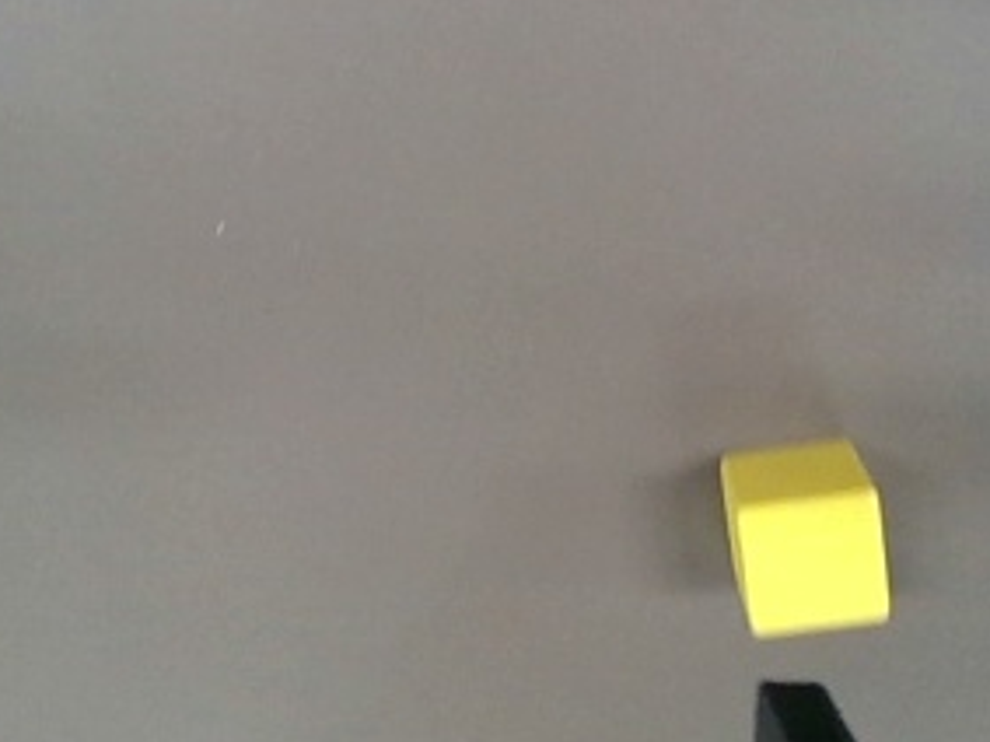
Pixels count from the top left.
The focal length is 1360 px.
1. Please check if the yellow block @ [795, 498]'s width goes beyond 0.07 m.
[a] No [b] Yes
[a]
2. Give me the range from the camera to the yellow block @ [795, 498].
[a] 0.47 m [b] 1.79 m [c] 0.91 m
[a]
